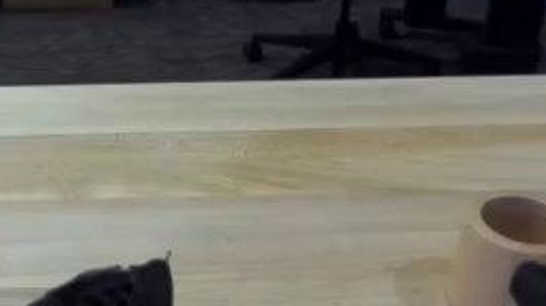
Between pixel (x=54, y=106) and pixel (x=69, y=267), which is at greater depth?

The more distant is pixel (x=54, y=106).

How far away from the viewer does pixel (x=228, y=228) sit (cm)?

48.7 centimetres or so.

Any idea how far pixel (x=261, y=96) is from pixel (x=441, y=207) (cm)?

approx 19.7 centimetres

